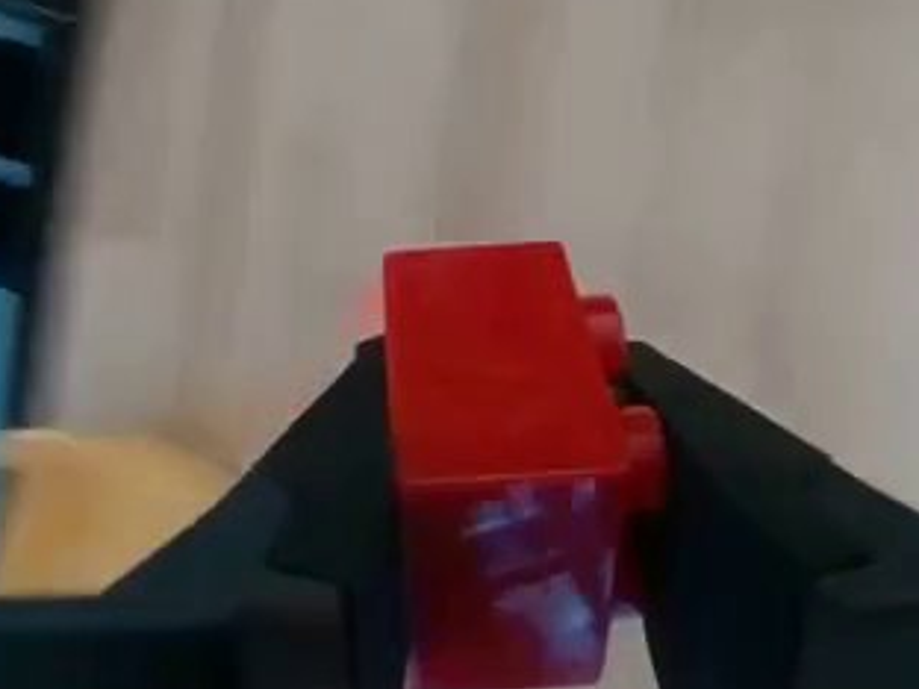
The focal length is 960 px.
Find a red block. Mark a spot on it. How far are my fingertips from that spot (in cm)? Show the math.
Where the fingertips would meet: pixel (513, 394), depth ≈ 10.9 cm
Red block: pixel (502, 449), depth ≈ 8.2 cm
Ahead = object depth - fingertip depth = 8.2 - 10.9 = -2.7 cm
Right of the fingertips ≈ -0.4 cm
Down from the fingertips ≈ 0.0 cm
Distance = sqrt(ahead^2 + right^2 + down^2) = sqrt((-2.7)^2 + (-0.4)^2 + 0.0^2) = 2.7 cm
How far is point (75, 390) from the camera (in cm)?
48.4
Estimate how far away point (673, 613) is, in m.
0.084
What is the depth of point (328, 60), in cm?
45.3
